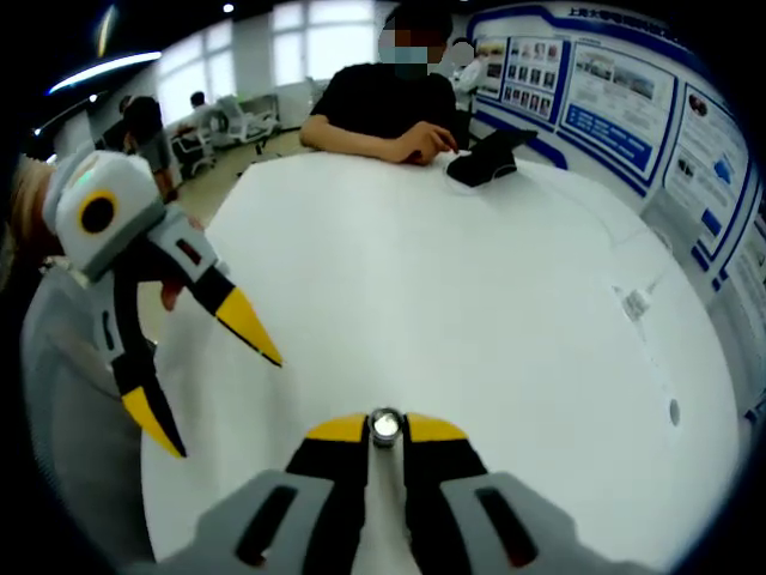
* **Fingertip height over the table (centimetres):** 4.4
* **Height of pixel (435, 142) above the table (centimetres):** 5.5
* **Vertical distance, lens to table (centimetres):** 17.9
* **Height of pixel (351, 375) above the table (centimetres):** 0.0
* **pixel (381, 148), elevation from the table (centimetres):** 2.9
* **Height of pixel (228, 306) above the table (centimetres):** 8.3
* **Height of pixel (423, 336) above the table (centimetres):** 0.0
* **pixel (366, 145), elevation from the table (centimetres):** 2.9
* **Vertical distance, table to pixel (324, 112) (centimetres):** 8.7
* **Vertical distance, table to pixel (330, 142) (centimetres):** 2.8
